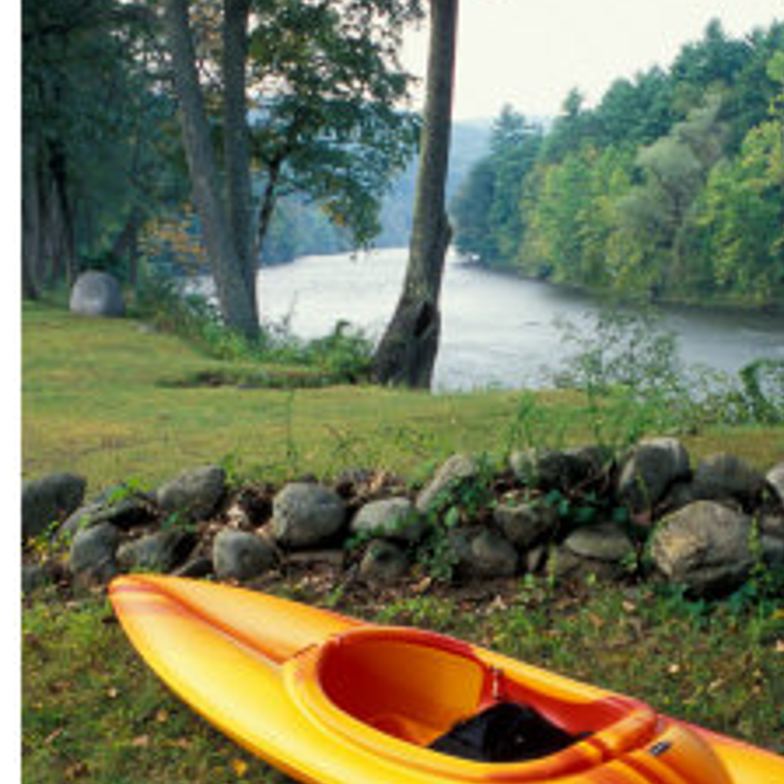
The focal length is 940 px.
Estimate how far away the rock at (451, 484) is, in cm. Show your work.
Opposite edges: (418, 509), (476, 456)
True span ≈ 32.7 cm
Span in the image = √((476 - 418)² + (509 - 456)²) = 79 px
Distance = focal length · true span / span in the image = 940 · 32.7 / 79 = 389.1 cm
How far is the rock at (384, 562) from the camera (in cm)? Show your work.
Opposite edges: (358, 564), (410, 564)
True span ≈ 21.6 cm
Span in the image = 410 - 358 = 52 px
Distance = focal length · true span / span in the image = 940 · 21.6 / 52 = 390.5 cm
